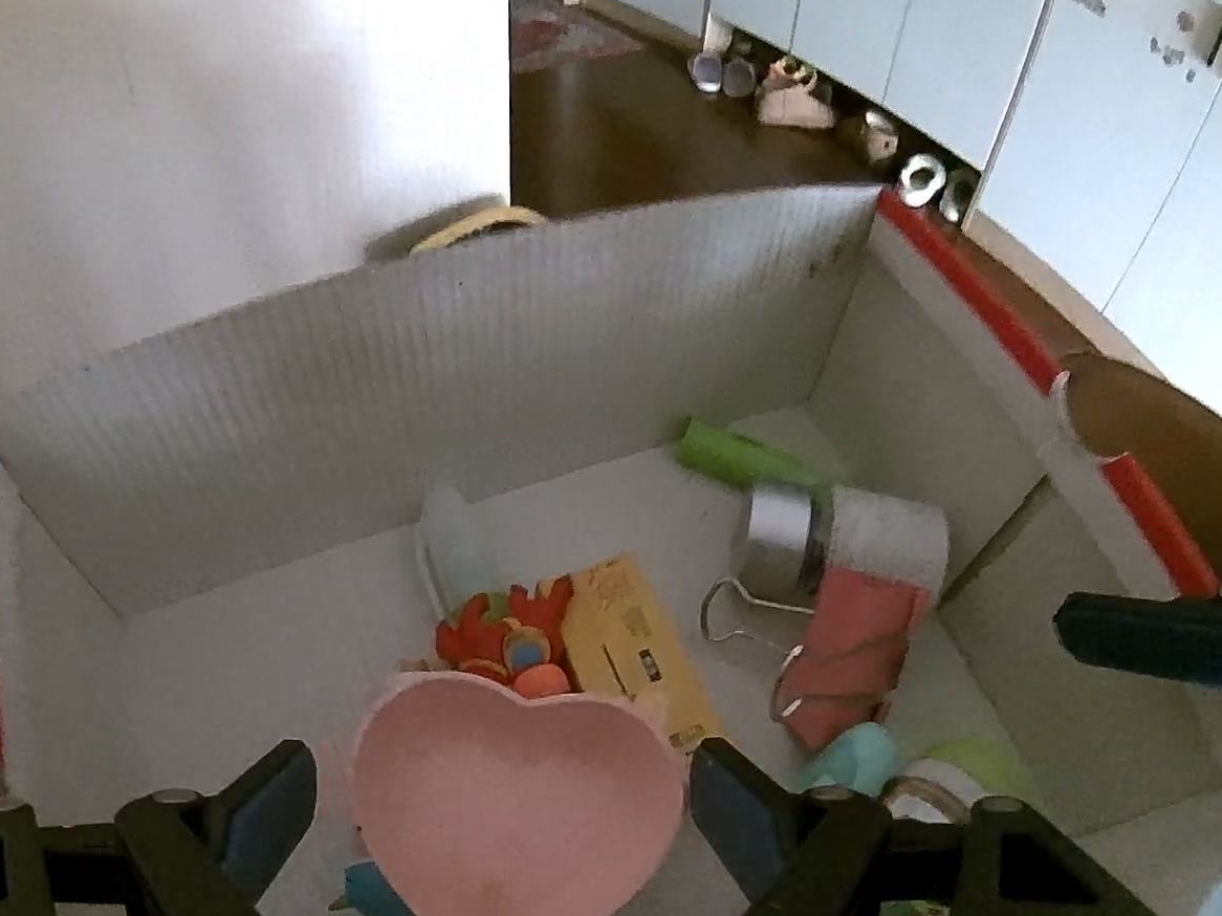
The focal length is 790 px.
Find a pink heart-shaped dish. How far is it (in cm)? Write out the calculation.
Pixel: (515, 821)
Endpoints: (407, 904), (602, 698)
Span in the image = sqrt((602 - 407)^2 + (904 - 698)^2) = 284 px
Actual span ≈ 6.5 cm
Distance = focal length * actual span / span in the image = 790 * 6.5 / 284 = 18.1 cm
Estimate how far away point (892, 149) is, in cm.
163.5
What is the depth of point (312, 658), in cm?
24.7
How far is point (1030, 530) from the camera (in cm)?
19.8
